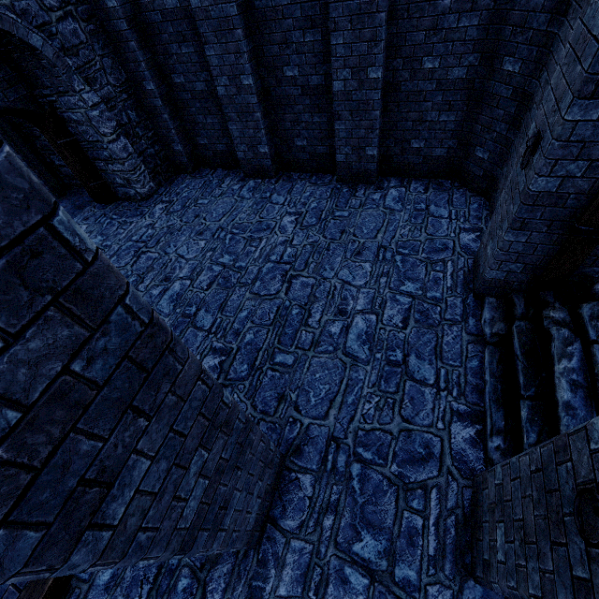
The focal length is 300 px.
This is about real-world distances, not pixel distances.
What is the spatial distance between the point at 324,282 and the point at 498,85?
4673 millimetres

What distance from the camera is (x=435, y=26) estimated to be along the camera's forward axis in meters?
5.23

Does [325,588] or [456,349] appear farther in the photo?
[456,349]

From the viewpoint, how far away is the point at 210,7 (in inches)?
227

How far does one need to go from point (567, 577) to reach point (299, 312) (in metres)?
4.23

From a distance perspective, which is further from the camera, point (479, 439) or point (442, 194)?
point (442, 194)

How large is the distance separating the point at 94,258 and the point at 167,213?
7.85 metres

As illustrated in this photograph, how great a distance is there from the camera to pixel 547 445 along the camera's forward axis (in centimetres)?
215

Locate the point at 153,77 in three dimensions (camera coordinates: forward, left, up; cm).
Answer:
(730, 357, 542)

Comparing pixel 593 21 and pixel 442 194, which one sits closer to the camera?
pixel 593 21

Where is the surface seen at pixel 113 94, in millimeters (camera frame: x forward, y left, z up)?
(7176, 4451, 4922)

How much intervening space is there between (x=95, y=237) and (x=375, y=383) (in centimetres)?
784

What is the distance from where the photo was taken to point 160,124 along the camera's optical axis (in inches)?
321

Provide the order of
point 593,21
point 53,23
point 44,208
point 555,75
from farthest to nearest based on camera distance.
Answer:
point 53,23 → point 555,75 → point 593,21 → point 44,208

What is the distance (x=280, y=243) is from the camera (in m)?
6.64

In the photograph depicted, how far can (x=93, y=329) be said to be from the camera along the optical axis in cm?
108

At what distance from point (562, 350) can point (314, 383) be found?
3229 millimetres

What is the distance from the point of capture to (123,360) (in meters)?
1.22

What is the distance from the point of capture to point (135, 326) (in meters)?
1.25

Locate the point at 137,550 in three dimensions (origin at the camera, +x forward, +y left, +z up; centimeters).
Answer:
(151, 82, -126)

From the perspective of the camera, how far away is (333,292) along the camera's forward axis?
220 inches

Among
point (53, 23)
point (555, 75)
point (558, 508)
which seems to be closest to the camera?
point (558, 508)

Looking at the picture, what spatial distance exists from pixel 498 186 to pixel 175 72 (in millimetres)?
7839
